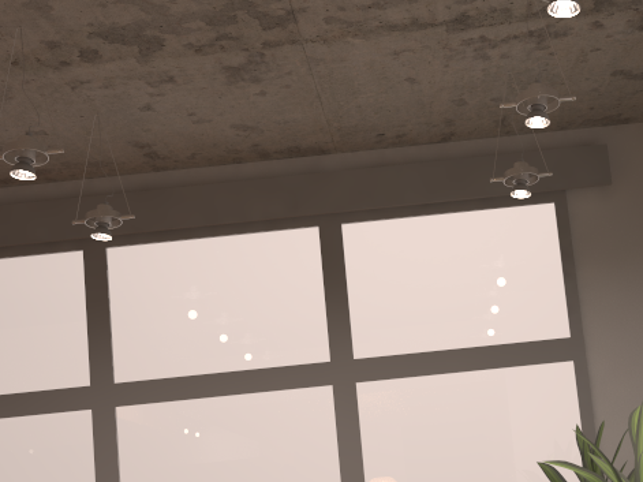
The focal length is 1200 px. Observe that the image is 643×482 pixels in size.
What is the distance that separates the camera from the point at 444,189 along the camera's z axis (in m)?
5.15

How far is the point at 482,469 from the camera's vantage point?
492 centimetres

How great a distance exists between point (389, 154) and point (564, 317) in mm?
1034

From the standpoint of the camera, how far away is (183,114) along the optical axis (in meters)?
4.65

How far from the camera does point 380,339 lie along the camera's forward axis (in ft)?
16.7

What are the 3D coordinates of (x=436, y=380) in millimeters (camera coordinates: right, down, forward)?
(481, 586, 5021)

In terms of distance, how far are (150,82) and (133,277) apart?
1195 mm

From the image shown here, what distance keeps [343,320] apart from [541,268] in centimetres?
87

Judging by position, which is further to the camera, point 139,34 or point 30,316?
point 30,316

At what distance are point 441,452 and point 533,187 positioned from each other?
3.91 ft

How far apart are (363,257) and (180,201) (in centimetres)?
82

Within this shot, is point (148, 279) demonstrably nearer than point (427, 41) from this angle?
No

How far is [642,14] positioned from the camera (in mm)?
4019

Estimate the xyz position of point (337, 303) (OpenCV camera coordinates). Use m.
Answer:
(0.07, 0.27, 5.13)

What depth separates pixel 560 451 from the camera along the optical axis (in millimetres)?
4900

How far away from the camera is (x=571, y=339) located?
4991 millimetres

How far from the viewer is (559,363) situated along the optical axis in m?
4.98

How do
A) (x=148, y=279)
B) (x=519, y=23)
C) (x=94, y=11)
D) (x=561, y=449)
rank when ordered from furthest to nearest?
1. (x=148, y=279)
2. (x=561, y=449)
3. (x=519, y=23)
4. (x=94, y=11)

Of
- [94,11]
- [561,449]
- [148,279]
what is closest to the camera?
[94,11]

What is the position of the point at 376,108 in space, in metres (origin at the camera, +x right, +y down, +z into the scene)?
(0.22, -0.52, 4.75)

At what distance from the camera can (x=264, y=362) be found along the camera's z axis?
201 inches

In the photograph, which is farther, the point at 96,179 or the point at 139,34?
the point at 96,179

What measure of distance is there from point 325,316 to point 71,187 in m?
1.25
